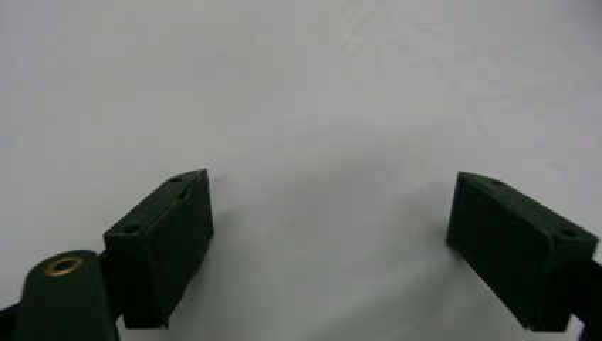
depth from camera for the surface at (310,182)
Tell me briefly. The surface at (310,182) is at a depth of 11.7 centimetres.
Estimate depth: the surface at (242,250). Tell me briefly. From the lens, the surface at (242,250) is about 10.5 centimetres away.
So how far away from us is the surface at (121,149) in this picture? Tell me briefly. The surface at (121,149) is at a depth of 12.5 centimetres.
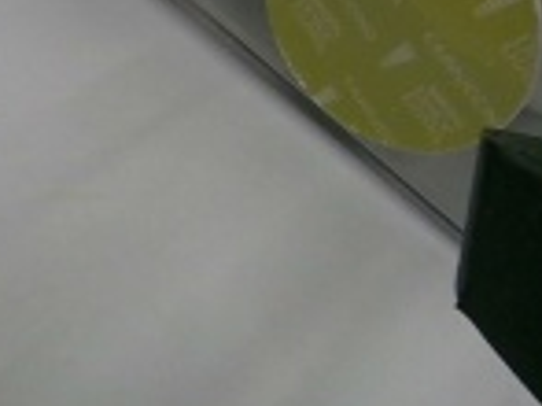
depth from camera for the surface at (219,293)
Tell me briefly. The surface at (219,293) is at a depth of 15.1 centimetres.
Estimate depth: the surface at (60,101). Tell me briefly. From the lens, the surface at (60,101) is about 16.3 centimetres away.
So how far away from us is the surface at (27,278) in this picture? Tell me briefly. The surface at (27,278) is at a depth of 13.9 centimetres.
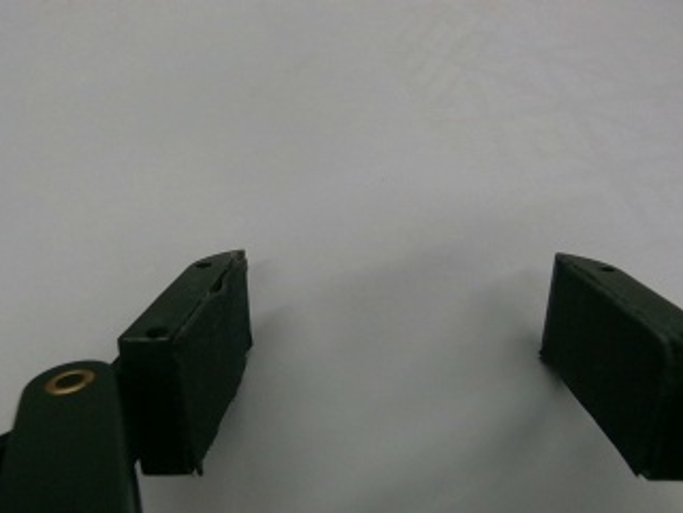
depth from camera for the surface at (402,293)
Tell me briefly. The surface at (402,293) is at a depth of 11.7 centimetres.
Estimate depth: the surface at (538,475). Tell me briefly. From the lens, the surface at (538,475) is about 9.5 centimetres away.
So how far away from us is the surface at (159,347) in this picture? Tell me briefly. The surface at (159,347) is at a depth of 6.3 centimetres.
